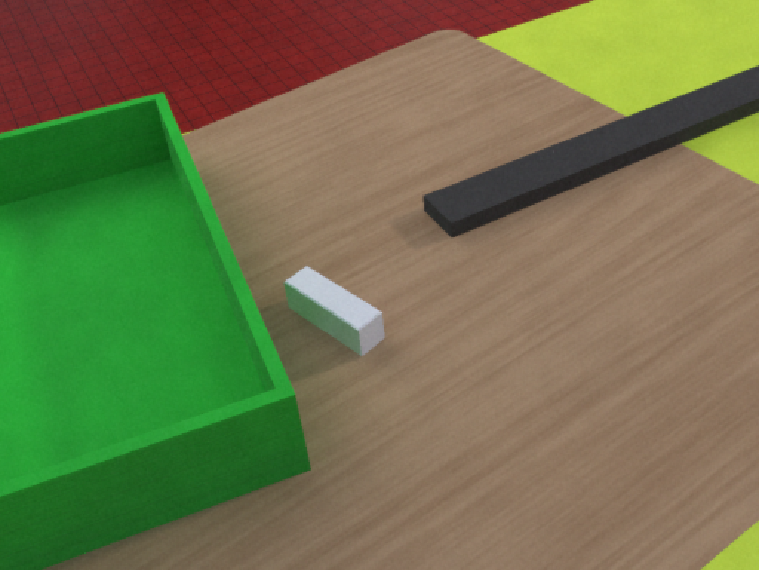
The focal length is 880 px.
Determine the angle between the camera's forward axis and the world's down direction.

48°.

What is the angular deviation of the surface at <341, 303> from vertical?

90°.

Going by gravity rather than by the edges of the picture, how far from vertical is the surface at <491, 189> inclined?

90°.

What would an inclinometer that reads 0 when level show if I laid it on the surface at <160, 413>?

0°.

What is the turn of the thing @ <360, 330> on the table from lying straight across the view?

44°.

